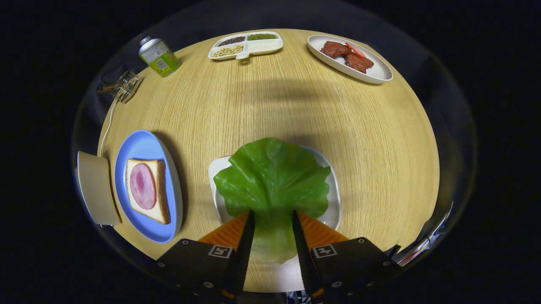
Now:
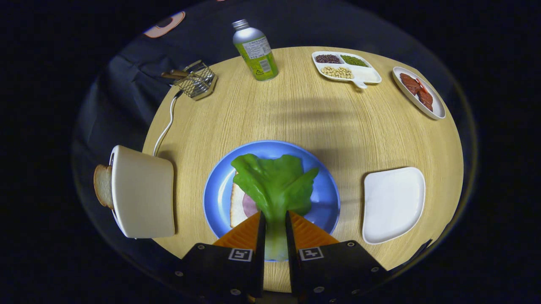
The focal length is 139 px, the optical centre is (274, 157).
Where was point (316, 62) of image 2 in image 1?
[215, 47]
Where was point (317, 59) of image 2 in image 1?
[220, 44]
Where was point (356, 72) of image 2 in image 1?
[254, 46]
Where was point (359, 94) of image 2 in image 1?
[244, 66]
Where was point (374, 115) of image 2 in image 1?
[251, 84]
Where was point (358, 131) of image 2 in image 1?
[221, 106]
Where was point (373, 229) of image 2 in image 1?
hidden
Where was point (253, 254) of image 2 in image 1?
on the gripper
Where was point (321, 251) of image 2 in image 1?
on the gripper
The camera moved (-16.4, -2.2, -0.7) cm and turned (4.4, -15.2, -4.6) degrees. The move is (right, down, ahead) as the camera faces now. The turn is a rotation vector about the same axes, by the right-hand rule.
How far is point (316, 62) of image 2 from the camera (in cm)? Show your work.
Match in image 1: (215, 47)
Lens distortion: too large to triangulate
Depth ≈ 25.5 cm
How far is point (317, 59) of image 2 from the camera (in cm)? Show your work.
Match in image 1: (220, 44)
Lens distortion: too large to triangulate
Depth ≈ 26.7 cm
